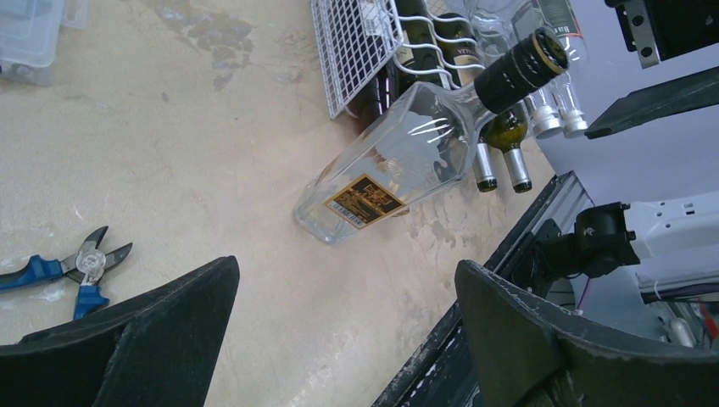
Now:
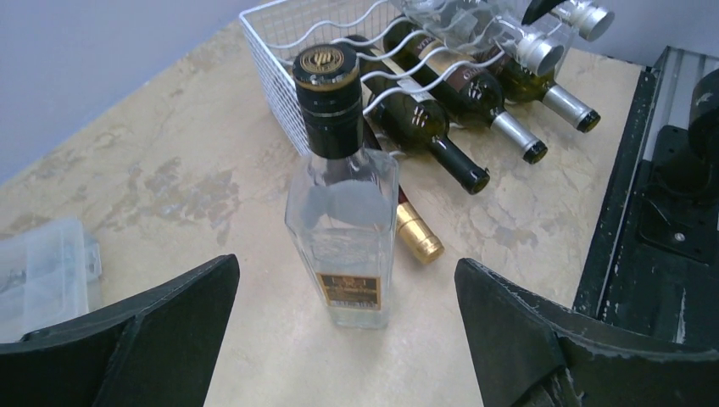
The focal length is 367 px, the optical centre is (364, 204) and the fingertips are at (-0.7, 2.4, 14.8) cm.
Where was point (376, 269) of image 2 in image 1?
[412, 198]
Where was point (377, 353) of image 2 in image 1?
[319, 262]
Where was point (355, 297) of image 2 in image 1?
[359, 209]
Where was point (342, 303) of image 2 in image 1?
[339, 208]
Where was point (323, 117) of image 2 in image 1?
[521, 77]
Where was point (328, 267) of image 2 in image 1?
[379, 174]
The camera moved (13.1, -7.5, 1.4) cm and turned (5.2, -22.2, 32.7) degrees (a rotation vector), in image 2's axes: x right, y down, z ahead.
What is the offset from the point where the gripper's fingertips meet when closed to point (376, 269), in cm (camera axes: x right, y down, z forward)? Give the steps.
Same point in image 1: (412, 198)
Lens distortion: small
Without the rotation = (412, 198) rotated by (-5.2, 22.2, -32.7) degrees = (561, 159)
Shift in x = 561 - 376 = 185 px
Pixels from centre = 561 - 364 = 197 px
Depth = (focal length · move right - pixels from centre · move ahead) / shift = (367 · 13.1 - 197 · 1.4) / 185 = (4807.7 - 275.8) / 185 = 4531.9 / 185 = 24.5 cm
Right of the camera = (x - centre x) · depth / focal length = (376 - 364) · 24.5 / 367 = 0.8 cm
Down from the camera = (y - centre y) · depth / focal length = (269 - 204) · 24.5 / 367 = 4.3 cm
From the fingertips = (right, down, depth) - fingertips = (0.8, 4.3, 24.5) - (-0.7, 2.4, 14.8) = (1.5, 1.9, 9.7) cm
Between the fingers? no
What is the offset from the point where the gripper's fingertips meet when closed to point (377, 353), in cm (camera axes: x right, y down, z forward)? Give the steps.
Same point in image 1: (319, 262)
Lens distortion: small
Without the rotation = (319, 262) rotated by (-5.2, 22.2, -32.7) degrees = (508, 273)
Shift in x = 508 - 377 = 131 px
Pixels from centre = 508 - 364 = 144 px
Depth = (focal length · move right - pixels from centre · move ahead) / shift = (367 · 13.1 - 144 · 1.4) / 131 = (4807.7 - 201.6) / 131 = 4606.1 / 131 = 35.2 cm
Right of the camera = (x - centre x) · depth / focal length = (377 - 364) · 35.2 / 367 = 1.2 cm
Down from the camera = (y - centre y) · depth / focal length = (353 - 204) · 35.2 / 367 = 14.3 cm
From the fingertips = (right, down, depth) - fingertips = (1.2, 14.3, 35.2) - (-0.7, 2.4, 14.8) = (1.9, 11.9, 20.4) cm
Between the fingers? no
